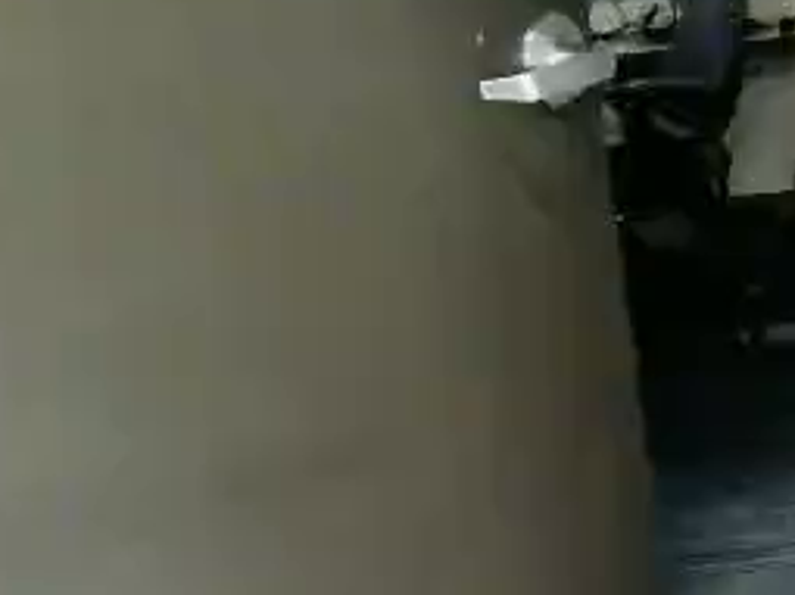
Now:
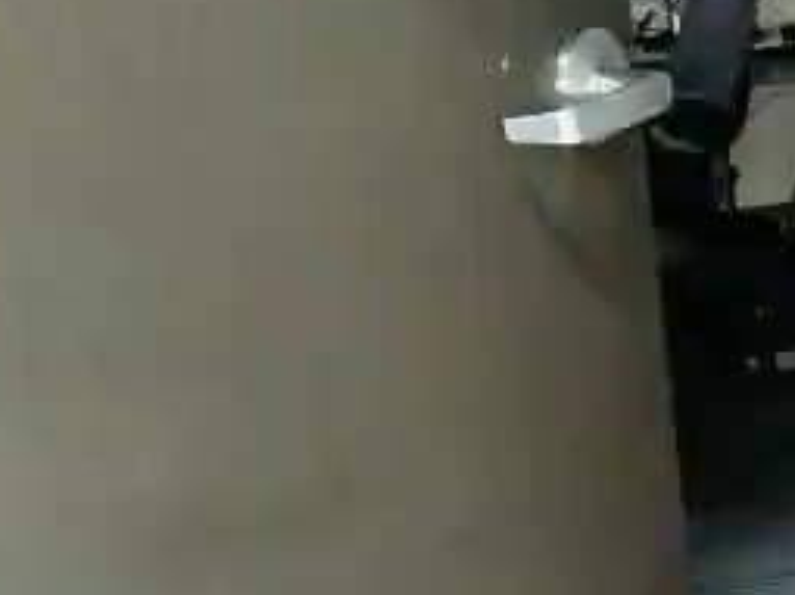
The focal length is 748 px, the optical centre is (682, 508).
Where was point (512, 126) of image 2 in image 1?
[487, 87]
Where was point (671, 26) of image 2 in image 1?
[674, 19]
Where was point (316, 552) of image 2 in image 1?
[332, 417]
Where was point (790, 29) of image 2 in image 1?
[788, 22]
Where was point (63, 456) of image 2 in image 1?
[155, 312]
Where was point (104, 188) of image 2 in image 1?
[187, 122]
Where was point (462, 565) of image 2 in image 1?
[450, 450]
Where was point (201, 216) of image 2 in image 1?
[251, 147]
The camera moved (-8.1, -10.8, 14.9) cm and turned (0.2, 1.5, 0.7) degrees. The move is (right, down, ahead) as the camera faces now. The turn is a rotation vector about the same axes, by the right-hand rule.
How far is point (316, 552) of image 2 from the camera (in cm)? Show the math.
Same point in image 1: (332, 417)
Lens distortion: small
With the camera's turn undone = (332, 417) rotated by (-0.2, -1.5, -0.7) degrees = (307, 423)
Disparity in y = 423 - 552 = -129 px
Pixels from centre = 423 - 508 = -85 px
Depth = (focal length · move down - pixels from centre · move ahead) / disparity = (748 · (-10.8) - (-85) · 14.9) / (-129) = (-8078.4 - (-1266.5)) / (-129) = -6811.9 / (-129) = 52.8 cm
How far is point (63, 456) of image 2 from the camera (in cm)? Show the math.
Same point in image 1: (155, 312)
Lens distortion: small
With the camera's turn undone = (155, 312) rotated by (-0.2, -1.5, -0.7) degrees = (123, 318)
Disparity in y = 318 - 456 = -138 px
Pixels from centre = 318 - 508 = -190 px
Depth = (focal length · move down - pixels from centre · move ahead) / disparity = (748 · (-10.8) - (-190) · 14.9) / (-138) = (-8078.4 - (-2831)) / (-138) = -5247.4 / (-138) = 38.0 cm
